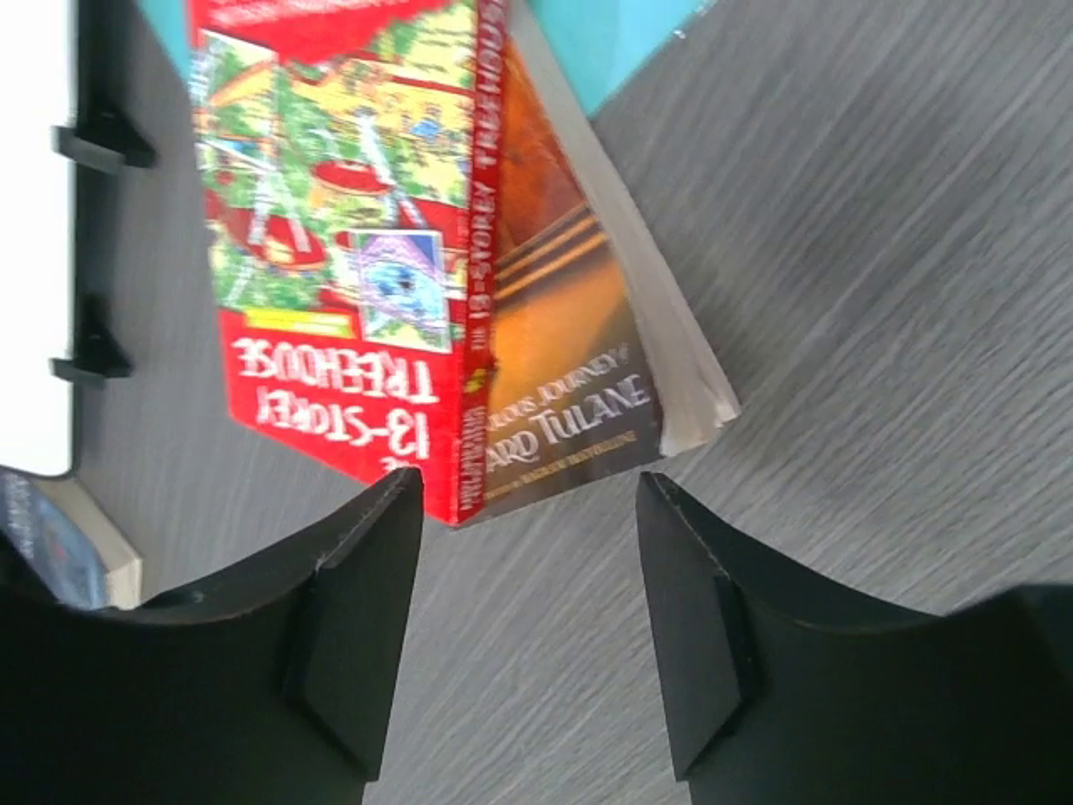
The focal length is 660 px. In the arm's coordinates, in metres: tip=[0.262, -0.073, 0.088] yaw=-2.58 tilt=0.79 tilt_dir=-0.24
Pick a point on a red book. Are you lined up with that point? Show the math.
Red book: pixel (347, 124)
Spot straight below the gripper: (631, 418)
Gap right in the picture ≈ -0.095 m
Gap up in the picture ≈ 0.080 m
Picture right, in the arm's axes = (cos(yaw), sin(yaw)) = (cos(-2.58), sin(-2.58)) = (-0.846, -0.533)
Picture up, in the arm's axes = (-sin(yaw), cos(yaw)) = (0.533, -0.846)
Move = gap right × picture right + gap up × picture up = -0.095 × (-0.846, -0.533) + 0.080 × (0.533, -0.846) = (0.123, -0.017) m
New position = tip + move = (0.262, -0.073) + (0.123, -0.017) = (0.385, -0.090) m
Length of the move = √(0.123² + (-0.017)²) = 0.124 m
Lined up (within 0.02 m)? 0.124 ≥ 0.02, so no
